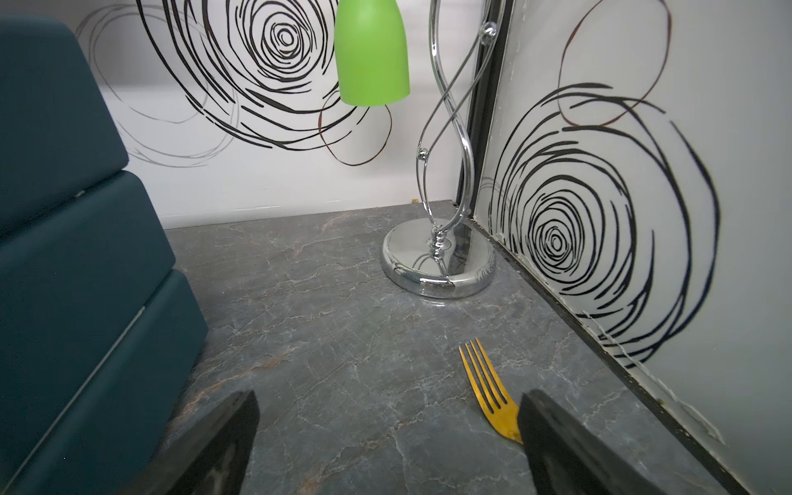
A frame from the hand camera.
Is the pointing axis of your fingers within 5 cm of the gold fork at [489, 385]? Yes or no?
no
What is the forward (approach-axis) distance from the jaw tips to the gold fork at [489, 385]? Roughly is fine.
roughly 4 in
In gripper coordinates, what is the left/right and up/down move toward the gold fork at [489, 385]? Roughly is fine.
right: 3 in; down: 4 in
